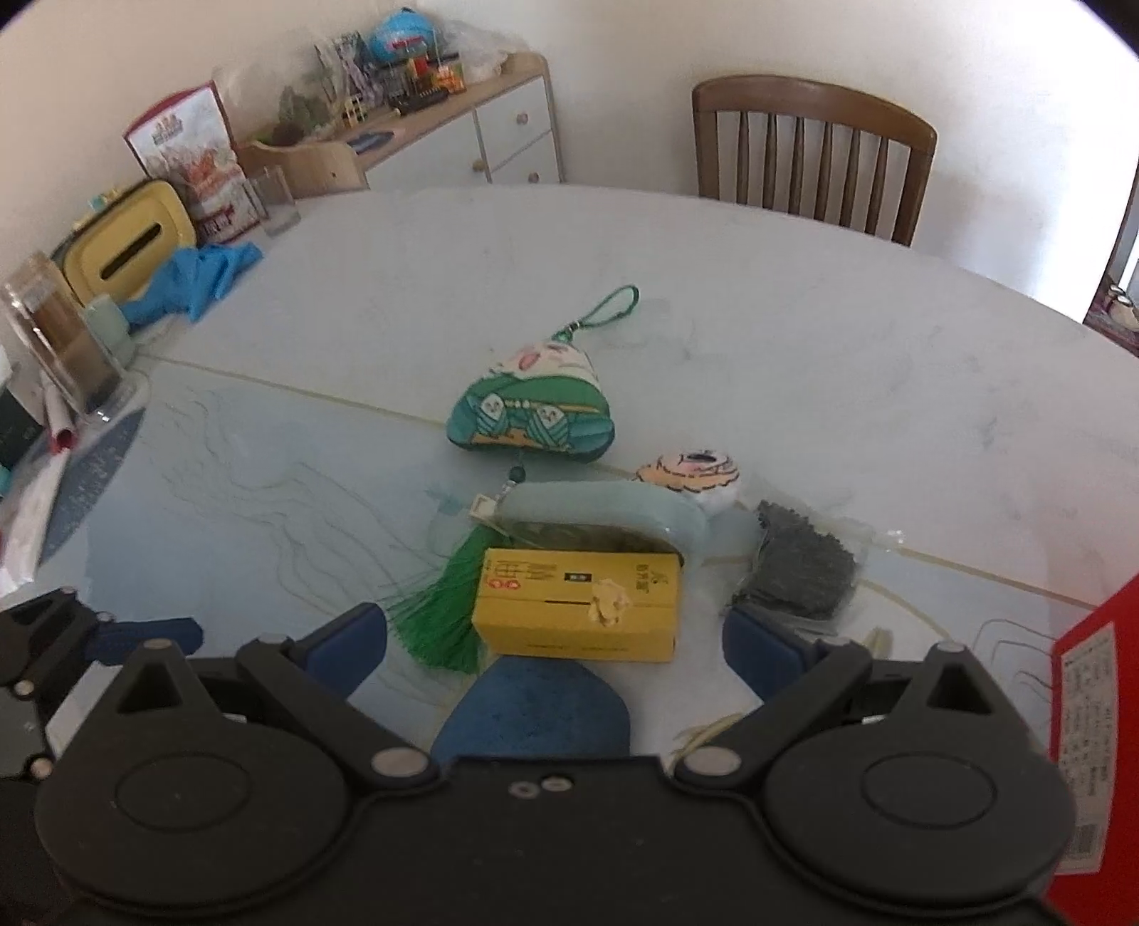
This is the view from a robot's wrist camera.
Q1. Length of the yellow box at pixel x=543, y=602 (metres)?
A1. Roughly 0.070 m

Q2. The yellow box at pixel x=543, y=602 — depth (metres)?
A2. Roughly 0.179 m

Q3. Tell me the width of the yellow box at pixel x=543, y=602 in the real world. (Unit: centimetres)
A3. Roughly 3.9 cm

